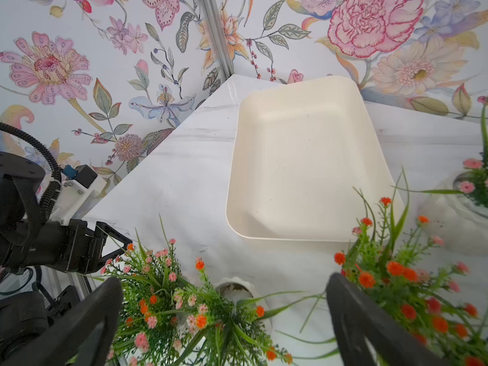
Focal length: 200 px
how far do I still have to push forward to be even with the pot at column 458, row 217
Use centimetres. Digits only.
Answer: 15.2
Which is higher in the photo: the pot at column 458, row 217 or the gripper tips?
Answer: the pot at column 458, row 217
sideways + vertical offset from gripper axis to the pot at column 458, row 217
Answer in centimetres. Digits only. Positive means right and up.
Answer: +30.3, -7.5
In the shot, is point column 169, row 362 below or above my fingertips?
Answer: below
